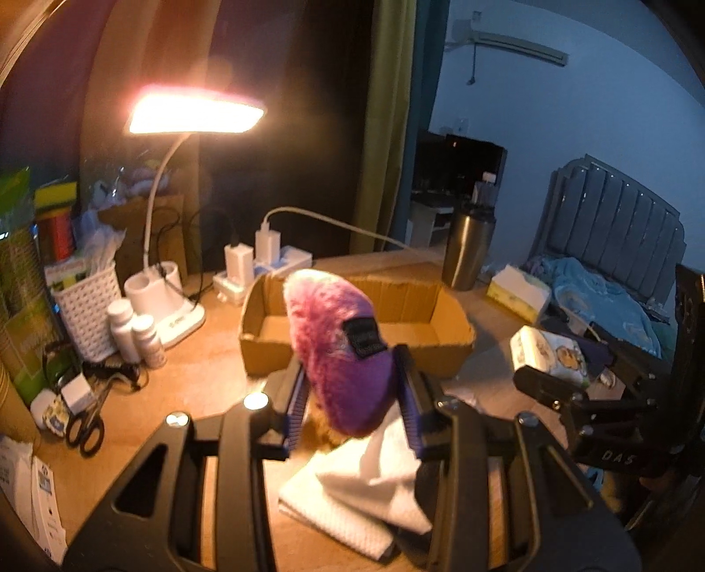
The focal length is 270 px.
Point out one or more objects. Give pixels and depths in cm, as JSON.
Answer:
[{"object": "purple plush", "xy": [342, 352], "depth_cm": 9.0}, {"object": "white towel", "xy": [353, 497], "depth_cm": 15.3}]

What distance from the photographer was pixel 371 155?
35.91 inches

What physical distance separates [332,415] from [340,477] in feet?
0.351

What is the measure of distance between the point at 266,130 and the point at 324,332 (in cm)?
79.9

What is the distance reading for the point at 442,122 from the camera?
1798 mm

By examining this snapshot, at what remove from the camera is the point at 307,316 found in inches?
3.82

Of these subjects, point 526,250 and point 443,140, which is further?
point 526,250

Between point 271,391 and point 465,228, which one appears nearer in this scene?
point 271,391

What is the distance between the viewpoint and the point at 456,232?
1.530 ft

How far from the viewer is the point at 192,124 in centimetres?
17.4

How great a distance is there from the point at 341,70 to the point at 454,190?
1226mm

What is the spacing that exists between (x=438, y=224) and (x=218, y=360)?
4.054 feet

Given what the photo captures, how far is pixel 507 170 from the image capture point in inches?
66.54

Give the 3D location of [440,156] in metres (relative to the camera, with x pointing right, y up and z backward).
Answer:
(0.618, 0.869, -1.623)

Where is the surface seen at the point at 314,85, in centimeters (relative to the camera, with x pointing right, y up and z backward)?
(-12.5, 69.3, -74.9)

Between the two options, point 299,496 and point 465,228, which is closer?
point 299,496

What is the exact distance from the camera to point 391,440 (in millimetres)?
185

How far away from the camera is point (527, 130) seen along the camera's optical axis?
1476 millimetres
